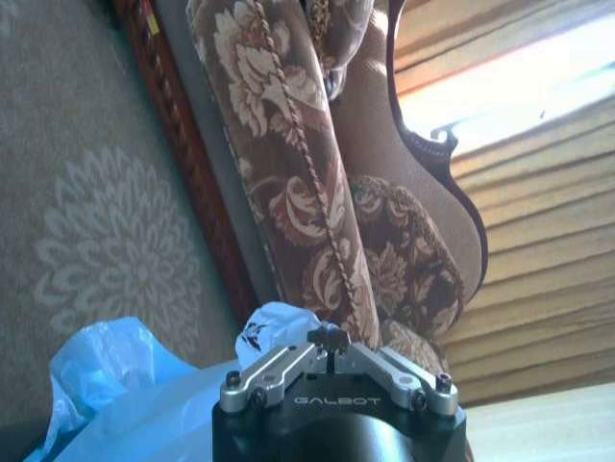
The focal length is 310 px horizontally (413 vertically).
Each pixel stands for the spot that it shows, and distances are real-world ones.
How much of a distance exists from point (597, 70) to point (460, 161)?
34.68 inches

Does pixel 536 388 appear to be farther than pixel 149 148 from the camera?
Yes

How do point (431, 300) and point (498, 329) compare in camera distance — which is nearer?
point (431, 300)

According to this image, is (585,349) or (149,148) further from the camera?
(585,349)

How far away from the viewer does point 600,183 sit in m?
2.247

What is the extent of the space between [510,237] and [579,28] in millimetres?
1111

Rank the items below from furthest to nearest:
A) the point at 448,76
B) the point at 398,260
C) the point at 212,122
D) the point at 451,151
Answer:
the point at 448,76, the point at 451,151, the point at 398,260, the point at 212,122

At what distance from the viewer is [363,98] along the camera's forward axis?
57.32 inches

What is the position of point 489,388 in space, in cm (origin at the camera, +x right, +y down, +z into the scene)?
(176.8, 115.3, 308.7)

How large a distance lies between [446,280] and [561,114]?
4.452 feet

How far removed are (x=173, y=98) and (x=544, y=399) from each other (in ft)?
10.116

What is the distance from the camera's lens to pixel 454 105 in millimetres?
2077

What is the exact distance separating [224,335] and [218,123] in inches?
19.99

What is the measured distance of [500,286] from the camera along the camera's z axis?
2.649 meters

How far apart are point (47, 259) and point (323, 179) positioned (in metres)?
0.532

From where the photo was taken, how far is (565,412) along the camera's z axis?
2.366 meters

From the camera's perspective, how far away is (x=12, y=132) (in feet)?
1.697

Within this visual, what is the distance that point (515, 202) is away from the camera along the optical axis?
7.679 ft

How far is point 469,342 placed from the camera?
9.626 ft

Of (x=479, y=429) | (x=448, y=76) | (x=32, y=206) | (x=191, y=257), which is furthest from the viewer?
(x=479, y=429)

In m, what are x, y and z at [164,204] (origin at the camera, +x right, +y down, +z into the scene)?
(-0.393, -0.058, 0.834)

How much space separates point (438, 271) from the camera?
5.102ft

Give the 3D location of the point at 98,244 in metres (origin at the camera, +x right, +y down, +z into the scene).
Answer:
(-0.431, 0.017, 0.627)
